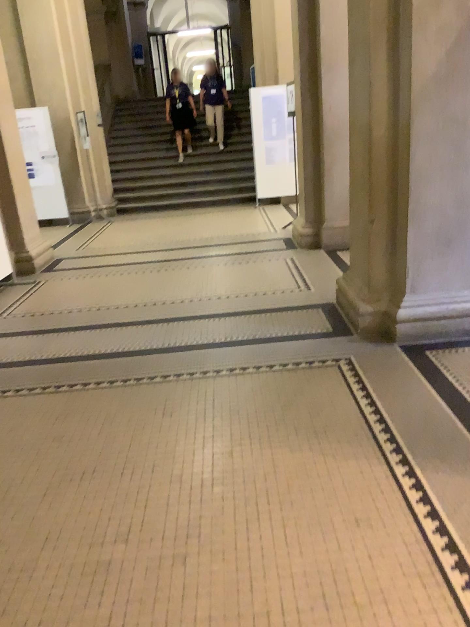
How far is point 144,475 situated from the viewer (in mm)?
2252

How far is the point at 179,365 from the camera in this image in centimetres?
326

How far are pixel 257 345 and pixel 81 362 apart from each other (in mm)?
1160

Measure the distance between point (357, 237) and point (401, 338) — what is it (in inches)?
32.4

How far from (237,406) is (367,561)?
1150 mm

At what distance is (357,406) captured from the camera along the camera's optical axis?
8.59 ft

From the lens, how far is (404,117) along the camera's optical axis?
10.1ft

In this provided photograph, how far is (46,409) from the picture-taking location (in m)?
2.89

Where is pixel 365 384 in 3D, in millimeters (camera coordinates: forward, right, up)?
(2828, 706, -420)

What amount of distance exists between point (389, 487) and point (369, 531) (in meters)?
0.25

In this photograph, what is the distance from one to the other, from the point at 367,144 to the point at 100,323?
2.35m

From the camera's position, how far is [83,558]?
184 centimetres

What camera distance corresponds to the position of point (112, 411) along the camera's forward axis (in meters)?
2.81

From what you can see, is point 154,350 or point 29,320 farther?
point 29,320

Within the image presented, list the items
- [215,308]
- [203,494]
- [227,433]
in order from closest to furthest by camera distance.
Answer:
[203,494], [227,433], [215,308]

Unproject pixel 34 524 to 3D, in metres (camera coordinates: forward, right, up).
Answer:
(2.03, -0.77, -0.84)

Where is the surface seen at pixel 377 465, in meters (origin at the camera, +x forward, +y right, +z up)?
(2.17, 0.59, -0.66)

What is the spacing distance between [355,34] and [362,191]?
95 cm

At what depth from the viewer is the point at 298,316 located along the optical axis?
3.94 meters

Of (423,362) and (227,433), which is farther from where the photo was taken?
(423,362)

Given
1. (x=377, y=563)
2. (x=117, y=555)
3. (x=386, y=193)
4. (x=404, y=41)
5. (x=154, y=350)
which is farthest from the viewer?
(x=154, y=350)

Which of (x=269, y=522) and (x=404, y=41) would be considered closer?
(x=269, y=522)

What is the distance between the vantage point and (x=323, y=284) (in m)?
4.64
